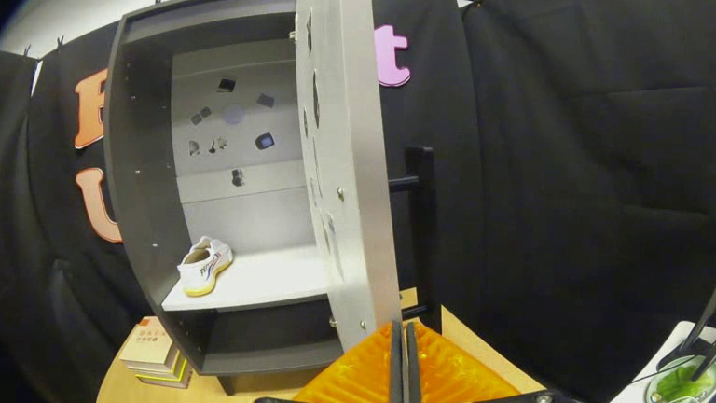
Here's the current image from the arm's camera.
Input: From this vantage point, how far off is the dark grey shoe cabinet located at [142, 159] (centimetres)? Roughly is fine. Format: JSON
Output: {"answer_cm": 48}
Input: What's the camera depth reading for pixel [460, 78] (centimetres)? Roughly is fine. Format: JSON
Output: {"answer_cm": 102}
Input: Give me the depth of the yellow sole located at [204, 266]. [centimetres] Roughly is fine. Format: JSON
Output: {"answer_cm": 50}
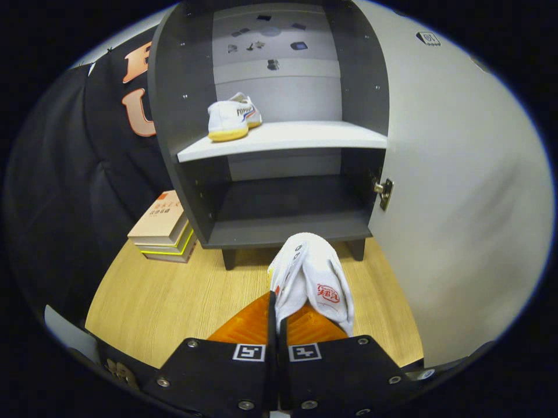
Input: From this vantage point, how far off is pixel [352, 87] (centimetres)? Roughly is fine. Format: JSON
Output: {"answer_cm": 33}
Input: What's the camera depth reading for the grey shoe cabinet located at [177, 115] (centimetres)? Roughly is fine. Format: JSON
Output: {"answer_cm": 23}
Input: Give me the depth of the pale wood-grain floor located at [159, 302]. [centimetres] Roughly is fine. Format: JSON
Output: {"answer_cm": 32}
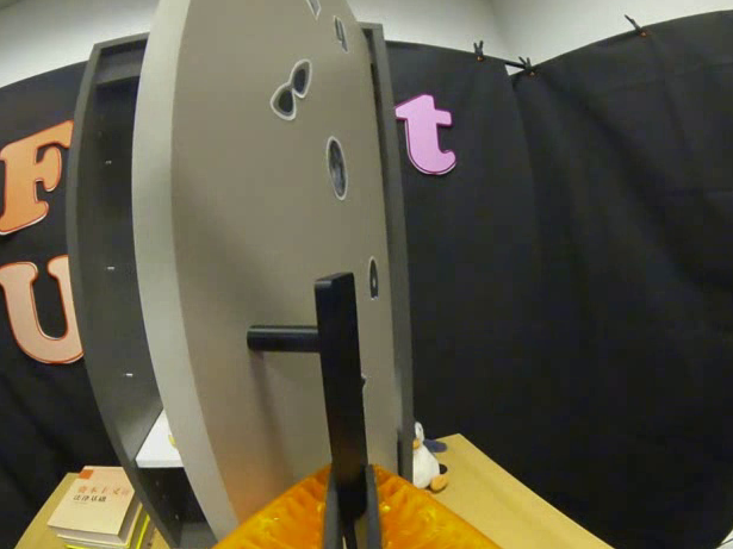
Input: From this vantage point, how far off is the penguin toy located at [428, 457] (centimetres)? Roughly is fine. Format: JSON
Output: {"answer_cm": 68}
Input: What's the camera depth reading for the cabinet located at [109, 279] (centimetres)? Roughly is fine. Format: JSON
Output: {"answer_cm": 41}
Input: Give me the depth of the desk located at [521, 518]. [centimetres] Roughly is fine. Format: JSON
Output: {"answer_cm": 53}
